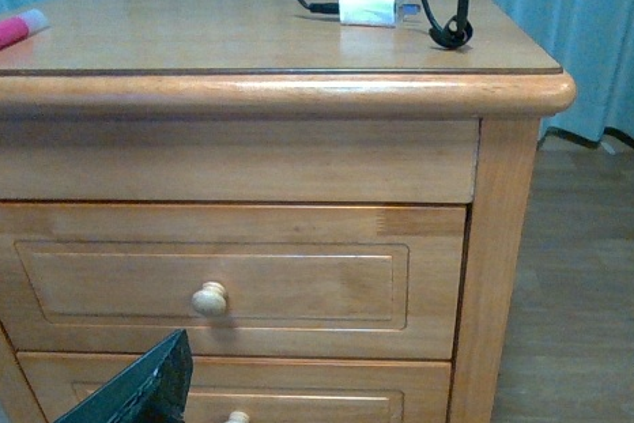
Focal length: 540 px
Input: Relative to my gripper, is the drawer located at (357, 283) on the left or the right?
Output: Left
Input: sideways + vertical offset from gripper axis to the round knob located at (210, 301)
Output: Left 12.1 cm; down 18.5 cm
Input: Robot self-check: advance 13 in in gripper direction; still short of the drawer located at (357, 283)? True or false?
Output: False
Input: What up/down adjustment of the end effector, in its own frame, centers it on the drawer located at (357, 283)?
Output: Down 17.5 cm
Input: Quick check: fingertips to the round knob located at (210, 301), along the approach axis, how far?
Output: 24.6 cm
